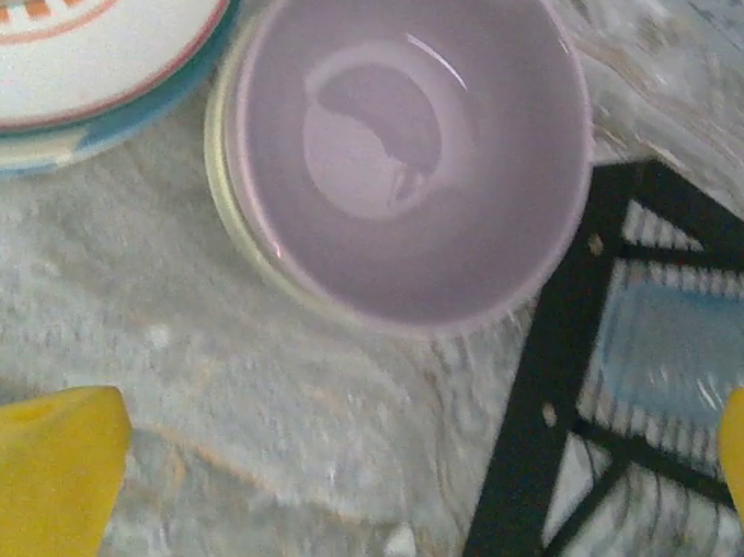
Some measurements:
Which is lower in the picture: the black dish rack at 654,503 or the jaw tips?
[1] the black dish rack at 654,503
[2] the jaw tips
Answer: [1] the black dish rack at 654,503
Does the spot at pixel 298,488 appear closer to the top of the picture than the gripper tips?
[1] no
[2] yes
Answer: [1] no
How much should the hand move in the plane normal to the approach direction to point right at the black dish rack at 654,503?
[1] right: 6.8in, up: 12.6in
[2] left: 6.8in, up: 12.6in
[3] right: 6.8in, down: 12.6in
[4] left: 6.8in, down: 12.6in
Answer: [3] right: 6.8in, down: 12.6in
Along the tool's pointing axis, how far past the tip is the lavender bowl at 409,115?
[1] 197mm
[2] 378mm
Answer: [1] 197mm
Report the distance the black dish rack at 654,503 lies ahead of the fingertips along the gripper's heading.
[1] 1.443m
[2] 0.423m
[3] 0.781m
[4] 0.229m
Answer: [4] 0.229m
